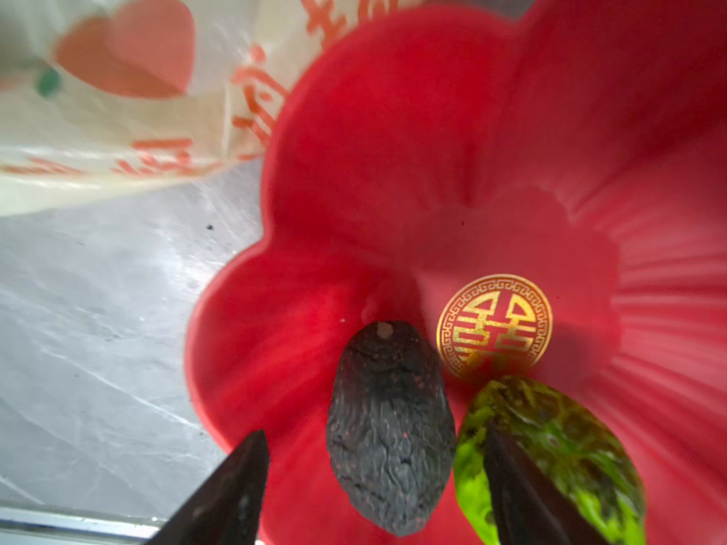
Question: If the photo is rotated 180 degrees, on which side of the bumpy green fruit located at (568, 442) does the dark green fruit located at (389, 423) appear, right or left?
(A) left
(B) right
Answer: (B) right

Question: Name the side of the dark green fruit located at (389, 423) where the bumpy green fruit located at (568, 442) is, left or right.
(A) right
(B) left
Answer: (A) right

